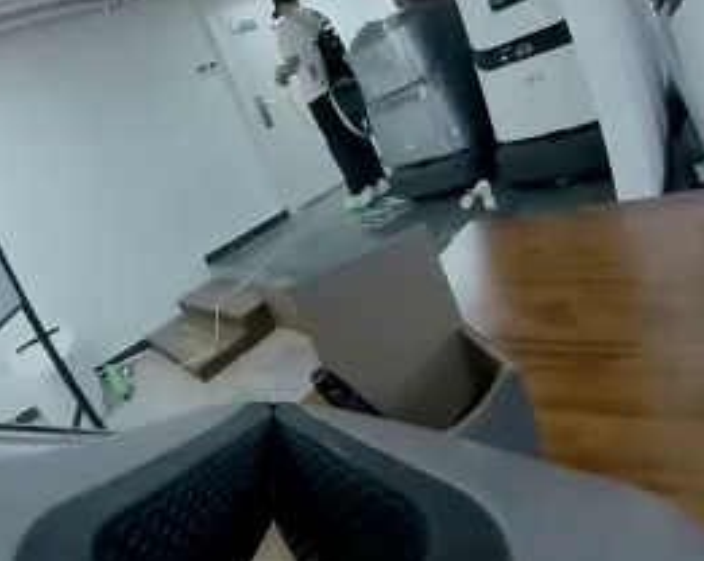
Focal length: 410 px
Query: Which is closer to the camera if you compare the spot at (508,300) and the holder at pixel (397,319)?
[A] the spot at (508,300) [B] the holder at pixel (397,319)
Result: [B]
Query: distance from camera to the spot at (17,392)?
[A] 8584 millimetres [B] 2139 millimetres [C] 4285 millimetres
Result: [B]
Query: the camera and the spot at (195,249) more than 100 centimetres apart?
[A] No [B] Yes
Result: [B]
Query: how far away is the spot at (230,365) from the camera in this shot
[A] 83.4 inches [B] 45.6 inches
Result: [A]
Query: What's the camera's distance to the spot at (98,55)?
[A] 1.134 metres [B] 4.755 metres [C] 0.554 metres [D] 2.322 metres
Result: [D]
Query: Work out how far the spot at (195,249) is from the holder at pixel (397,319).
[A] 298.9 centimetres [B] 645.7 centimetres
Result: [A]
